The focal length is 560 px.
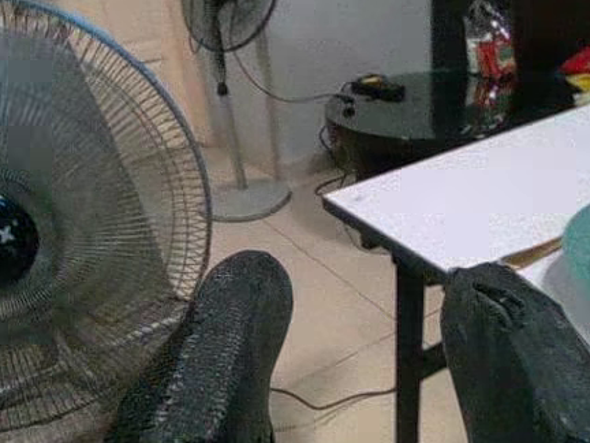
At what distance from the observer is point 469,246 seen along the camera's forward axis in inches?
17.25

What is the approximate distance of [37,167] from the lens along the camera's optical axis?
504 mm

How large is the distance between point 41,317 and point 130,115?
0.21 meters

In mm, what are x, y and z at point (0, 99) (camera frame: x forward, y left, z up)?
(493, 254, 106)

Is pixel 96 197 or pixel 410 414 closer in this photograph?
pixel 96 197

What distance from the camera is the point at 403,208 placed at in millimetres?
510

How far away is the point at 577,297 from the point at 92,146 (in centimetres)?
42.4

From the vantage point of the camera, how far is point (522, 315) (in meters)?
0.07

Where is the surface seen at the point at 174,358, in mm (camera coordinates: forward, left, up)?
(66, 14, -16)

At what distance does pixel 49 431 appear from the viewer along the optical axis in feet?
2.15

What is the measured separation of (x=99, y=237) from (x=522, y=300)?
51.5cm

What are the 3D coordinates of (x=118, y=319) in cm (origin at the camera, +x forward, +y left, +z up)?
(58.4, 18.3, -10.2)

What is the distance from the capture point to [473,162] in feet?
1.91

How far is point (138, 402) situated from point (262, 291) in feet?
0.08

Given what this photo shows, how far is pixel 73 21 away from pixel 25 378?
0.36 metres

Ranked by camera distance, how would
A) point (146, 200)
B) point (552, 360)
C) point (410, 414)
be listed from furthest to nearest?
point (410, 414), point (146, 200), point (552, 360)

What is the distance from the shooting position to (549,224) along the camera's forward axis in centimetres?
44.5

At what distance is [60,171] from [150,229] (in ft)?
0.33

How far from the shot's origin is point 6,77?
19.49 inches

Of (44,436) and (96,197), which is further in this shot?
(44,436)

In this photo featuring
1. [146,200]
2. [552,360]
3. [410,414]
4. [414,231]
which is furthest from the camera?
[410,414]

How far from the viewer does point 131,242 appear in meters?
0.56
